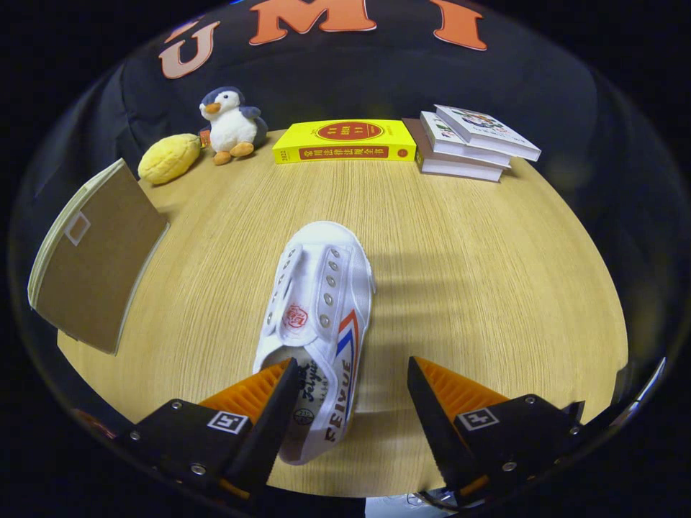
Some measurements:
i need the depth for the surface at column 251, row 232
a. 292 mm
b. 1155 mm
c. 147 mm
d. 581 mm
a
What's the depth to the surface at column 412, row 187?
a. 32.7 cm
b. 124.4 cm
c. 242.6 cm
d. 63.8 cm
a
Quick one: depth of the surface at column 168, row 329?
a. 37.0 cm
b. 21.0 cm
b
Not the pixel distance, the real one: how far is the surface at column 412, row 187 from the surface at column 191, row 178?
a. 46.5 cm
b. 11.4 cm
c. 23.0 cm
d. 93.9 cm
a
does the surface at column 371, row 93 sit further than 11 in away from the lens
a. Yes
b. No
a
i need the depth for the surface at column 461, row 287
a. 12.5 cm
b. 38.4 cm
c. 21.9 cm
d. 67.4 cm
c
